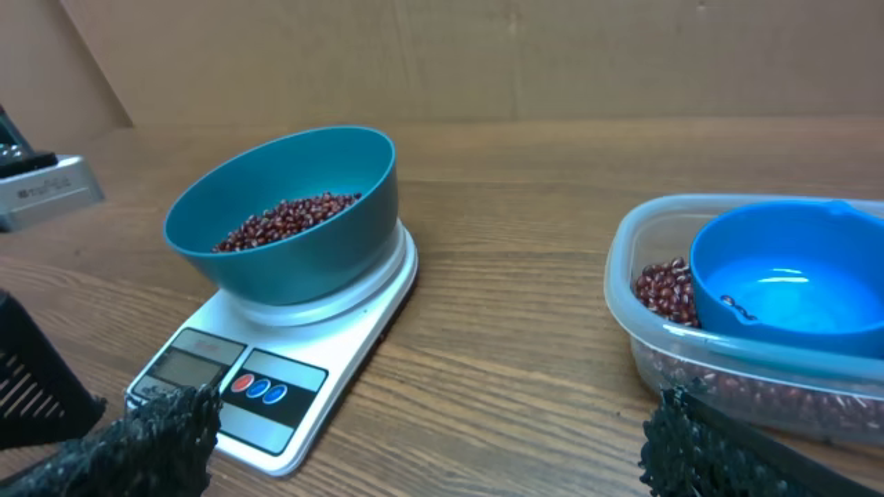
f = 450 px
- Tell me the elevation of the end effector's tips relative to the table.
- approximately 15.2 cm
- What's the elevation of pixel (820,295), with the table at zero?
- approximately 4.0 cm
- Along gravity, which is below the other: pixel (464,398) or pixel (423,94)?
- pixel (464,398)
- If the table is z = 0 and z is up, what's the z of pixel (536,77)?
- approximately 5.1 cm
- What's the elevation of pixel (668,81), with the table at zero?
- approximately 4.1 cm
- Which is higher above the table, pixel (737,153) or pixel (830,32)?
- pixel (830,32)
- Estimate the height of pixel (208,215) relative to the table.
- approximately 8.0 cm
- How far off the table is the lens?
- approximately 23.5 cm
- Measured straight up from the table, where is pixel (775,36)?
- approximately 7.9 cm
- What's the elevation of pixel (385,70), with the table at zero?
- approximately 7.1 cm
